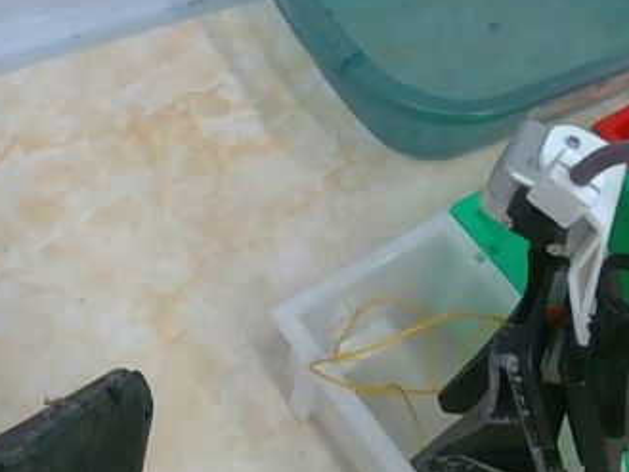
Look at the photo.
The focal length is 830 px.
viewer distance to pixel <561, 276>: 31.4cm
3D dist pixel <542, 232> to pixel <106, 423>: 20.5cm
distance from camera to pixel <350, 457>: 42.1cm
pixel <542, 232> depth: 29.5cm
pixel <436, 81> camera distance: 62.7cm
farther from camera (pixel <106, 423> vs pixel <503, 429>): Pixel <503, 429>
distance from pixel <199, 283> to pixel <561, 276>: 26.1cm
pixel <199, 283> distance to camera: 51.5cm
